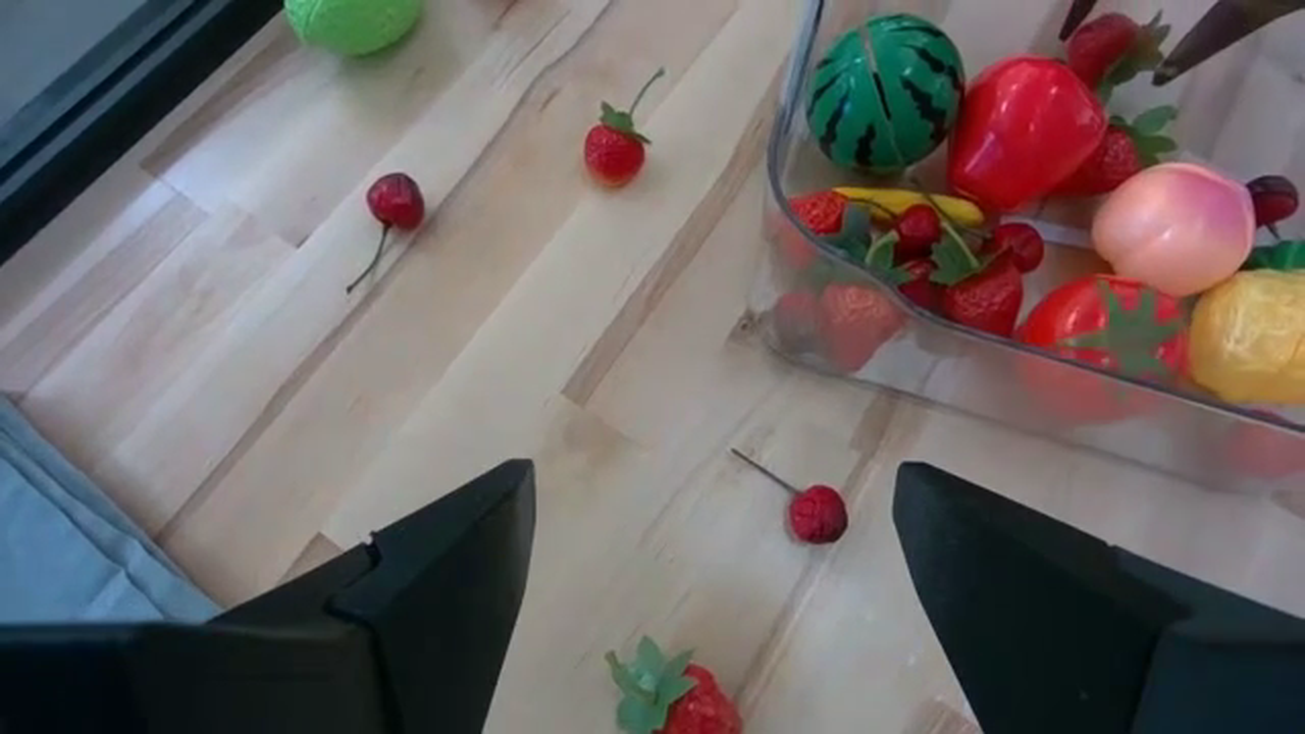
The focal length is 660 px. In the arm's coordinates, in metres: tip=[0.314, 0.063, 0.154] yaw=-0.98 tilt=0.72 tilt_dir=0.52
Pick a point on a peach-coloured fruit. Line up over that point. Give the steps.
Peach-coloured fruit: pixel (1171, 227)
Spot straight below the gripper: (661, 568)
Error right in the image: about 0.194 m
Error up in the image: about 0.121 m
Image right, in the arm's axes = (cos(yaw), sin(yaw)) = (cos(-0.98), sin(-0.98)) = (0.557, -0.830)
Image up, in the arm's axes = (-sin(yaw), cos(yaw)) = (0.830, 0.557)
Move = error right * image right + error up * image up = 0.194 * (0.557, -0.830) + 0.121 * (0.830, 0.557) = (0.208, -0.094) m
New position = tip + move = (0.314, 0.063) + (0.208, -0.094) = (0.522, -0.031) m
Length of the move = sqrt(0.208^2 + (-0.094)^2) = 0.228 m
Lined up before moving (within 0.02 m)? 0.228 >= 0.02, so no
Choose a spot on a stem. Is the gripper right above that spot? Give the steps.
Stem: pixel (767, 474)
Spot straight below the gripper: (661, 568)
Error right in the image: about 0.042 m
Error up in the image: about 0.036 m
Image right, in the arm's axes = (cos(yaw), sin(yaw)) = (cos(-0.98), sin(-0.98)) = (0.557, -0.830)
Image up, in the arm's axes = (-sin(yaw), cos(yaw)) = (0.830, 0.557)
Move = error right * image right + error up * image up = 0.042 * (0.557, -0.830) + 0.036 * (0.830, 0.557) = (0.053, -0.015) m
New position = tip + move = (0.314, 0.063) + (0.053, -0.015) = (0.367, 0.048) m
Length of the move = sqrt(0.053^2 + (-0.015)^2) = 0.055 m
Lined up (within 0.02 m)? 0.055 >= 0.02, so no
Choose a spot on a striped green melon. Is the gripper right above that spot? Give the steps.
Striped green melon: pixel (883, 92)
Spot straight below the gripper: (661, 568)
Error right in the image: about 0.083 m
Error up in the image: about 0.170 m
Image right, in the arm's axes = (cos(yaw), sin(yaw)) = (cos(-0.98), sin(-0.98)) = (0.557, -0.830)
Image up, in the arm's axes = (-sin(yaw), cos(yaw)) = (0.830, 0.557)
Move = error right * image right + error up * image up = 0.083 * (0.557, -0.830) + 0.170 * (0.830, 0.557) = (0.187, 0.026) m
New position = tip + move = (0.314, 0.063) + (0.187, 0.026) = (0.501, 0.089) m
Length of the move = sqrt(0.187^2 + 0.026^2) = 0.189 m
Lined up (within 0.02 m)? 0.189 >= 0.02, so no
